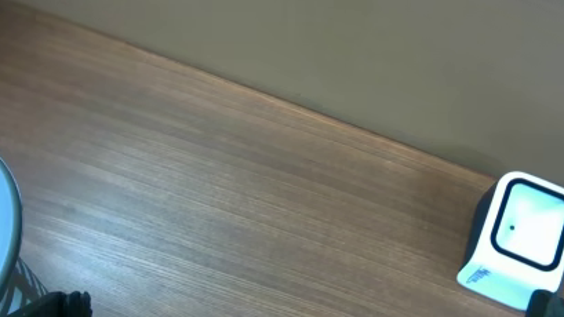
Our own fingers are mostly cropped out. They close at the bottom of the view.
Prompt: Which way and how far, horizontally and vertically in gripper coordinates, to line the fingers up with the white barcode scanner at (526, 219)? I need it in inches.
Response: Shift 9.2 in to the right and 7.5 in down.

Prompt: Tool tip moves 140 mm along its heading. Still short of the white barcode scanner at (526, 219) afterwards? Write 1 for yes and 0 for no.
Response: 1

